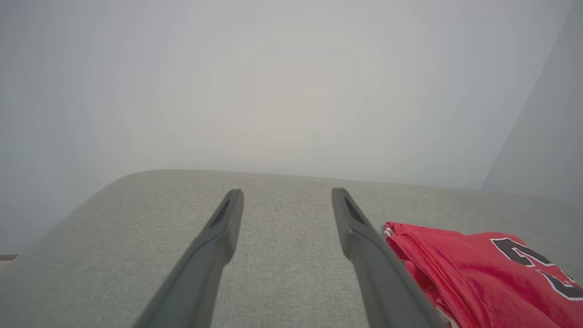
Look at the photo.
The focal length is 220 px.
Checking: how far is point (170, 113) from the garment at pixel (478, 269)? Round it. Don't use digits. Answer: Sixty-five centimetres.
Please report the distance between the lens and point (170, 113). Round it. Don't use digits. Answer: Fifty-seven centimetres.
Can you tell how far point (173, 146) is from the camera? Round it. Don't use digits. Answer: Sixty-one centimetres.
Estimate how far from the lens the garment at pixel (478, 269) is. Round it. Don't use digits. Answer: Twenty-one centimetres.
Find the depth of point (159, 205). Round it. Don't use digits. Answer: Thirty-four centimetres.
